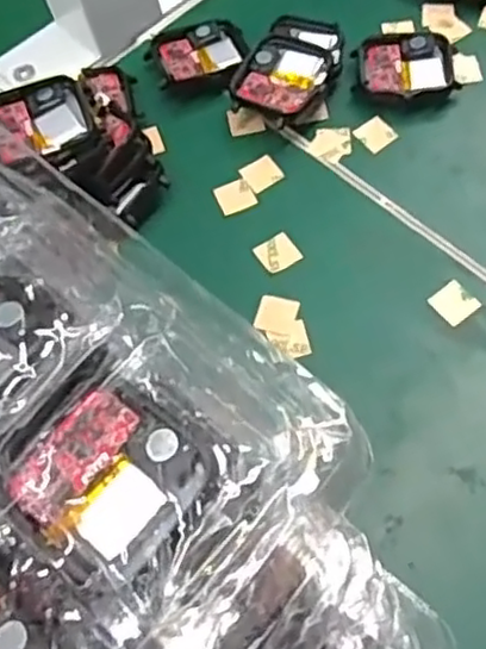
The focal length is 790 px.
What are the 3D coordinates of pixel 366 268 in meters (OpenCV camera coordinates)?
(0.050, -0.023, 0.319)

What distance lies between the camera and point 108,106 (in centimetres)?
33.2

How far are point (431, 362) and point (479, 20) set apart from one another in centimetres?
18.4

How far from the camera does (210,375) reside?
18.6 cm

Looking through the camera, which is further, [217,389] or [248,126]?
[248,126]

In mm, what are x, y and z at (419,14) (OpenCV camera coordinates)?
(87, -153, 377)

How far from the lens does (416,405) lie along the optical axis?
292 millimetres

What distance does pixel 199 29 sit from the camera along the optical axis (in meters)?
0.378

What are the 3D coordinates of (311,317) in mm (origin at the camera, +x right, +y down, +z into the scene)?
(27, -3, 313)

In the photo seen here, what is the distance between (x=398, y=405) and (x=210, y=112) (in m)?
0.163

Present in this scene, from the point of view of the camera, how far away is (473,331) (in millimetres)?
301

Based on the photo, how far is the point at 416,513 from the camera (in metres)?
0.275

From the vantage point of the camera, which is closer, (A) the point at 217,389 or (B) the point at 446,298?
(A) the point at 217,389

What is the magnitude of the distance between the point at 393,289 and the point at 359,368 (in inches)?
1.43

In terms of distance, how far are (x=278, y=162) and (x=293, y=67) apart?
1.80 inches

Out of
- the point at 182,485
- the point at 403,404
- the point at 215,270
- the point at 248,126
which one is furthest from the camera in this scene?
the point at 248,126

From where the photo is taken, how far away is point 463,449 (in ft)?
0.926

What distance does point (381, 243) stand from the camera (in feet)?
1.057

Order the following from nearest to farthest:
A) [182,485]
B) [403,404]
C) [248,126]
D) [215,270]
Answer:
[182,485] → [403,404] → [215,270] → [248,126]

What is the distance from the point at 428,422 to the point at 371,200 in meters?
0.100

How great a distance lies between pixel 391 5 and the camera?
381 millimetres

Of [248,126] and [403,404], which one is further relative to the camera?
[248,126]

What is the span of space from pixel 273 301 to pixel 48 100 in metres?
0.123
